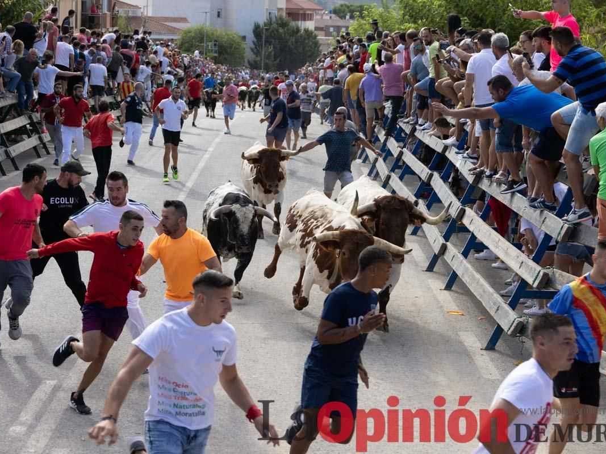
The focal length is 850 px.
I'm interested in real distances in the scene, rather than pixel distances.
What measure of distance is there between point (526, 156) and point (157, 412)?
24.8ft

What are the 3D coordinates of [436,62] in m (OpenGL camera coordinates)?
(2.63, 3.26, -16.80)

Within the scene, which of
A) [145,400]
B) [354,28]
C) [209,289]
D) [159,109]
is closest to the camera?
[209,289]

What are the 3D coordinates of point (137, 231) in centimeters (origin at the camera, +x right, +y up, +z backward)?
(-151, -4, -781)

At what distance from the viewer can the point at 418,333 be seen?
429 inches

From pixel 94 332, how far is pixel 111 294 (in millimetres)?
370

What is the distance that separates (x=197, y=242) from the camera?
8261 mm

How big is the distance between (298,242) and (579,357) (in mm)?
5334

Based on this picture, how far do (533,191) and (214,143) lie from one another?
17465 millimetres

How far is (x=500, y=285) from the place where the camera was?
13175mm

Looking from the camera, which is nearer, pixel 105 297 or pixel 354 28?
pixel 105 297

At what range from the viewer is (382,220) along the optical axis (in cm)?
1093

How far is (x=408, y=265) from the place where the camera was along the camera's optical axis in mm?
14245

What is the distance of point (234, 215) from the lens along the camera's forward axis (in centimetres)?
1170

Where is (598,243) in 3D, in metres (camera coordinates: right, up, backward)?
(2.38, -0.13, -6.83)

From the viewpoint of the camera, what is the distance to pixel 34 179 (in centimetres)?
924

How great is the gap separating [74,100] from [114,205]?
35.9 feet

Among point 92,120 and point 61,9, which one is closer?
point 92,120

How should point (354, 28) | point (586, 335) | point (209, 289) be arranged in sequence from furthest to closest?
point (354, 28) → point (586, 335) → point (209, 289)

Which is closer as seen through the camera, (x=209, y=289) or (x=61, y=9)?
(x=209, y=289)

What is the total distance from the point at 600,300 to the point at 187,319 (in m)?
3.47

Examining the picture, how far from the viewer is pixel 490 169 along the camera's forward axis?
1246cm

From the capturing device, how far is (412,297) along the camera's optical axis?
1246 cm
